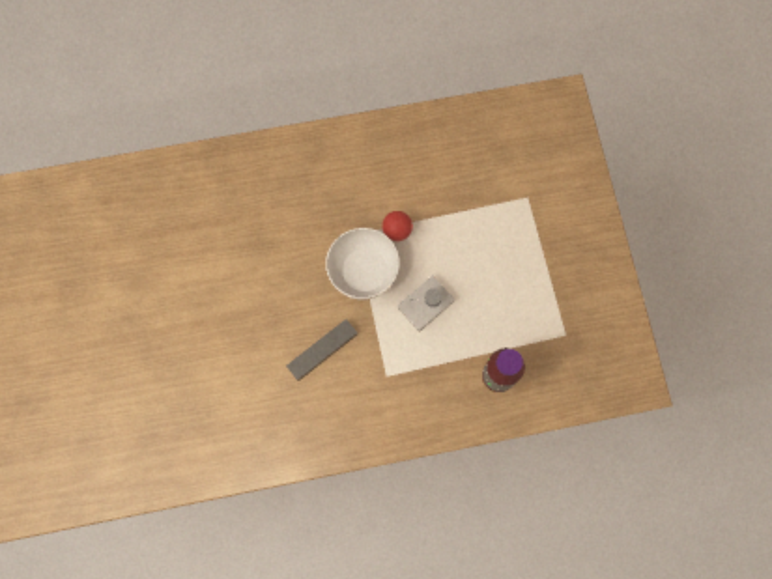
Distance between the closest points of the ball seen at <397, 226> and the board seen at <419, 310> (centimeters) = 6.3
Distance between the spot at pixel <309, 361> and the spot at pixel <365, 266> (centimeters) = 15.3
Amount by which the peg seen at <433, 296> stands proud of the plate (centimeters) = 1.8
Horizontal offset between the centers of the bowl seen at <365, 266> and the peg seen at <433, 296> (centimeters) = 10.5
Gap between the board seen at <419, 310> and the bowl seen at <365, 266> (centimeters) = 2.5
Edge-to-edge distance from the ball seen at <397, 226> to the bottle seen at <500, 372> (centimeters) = 20.4
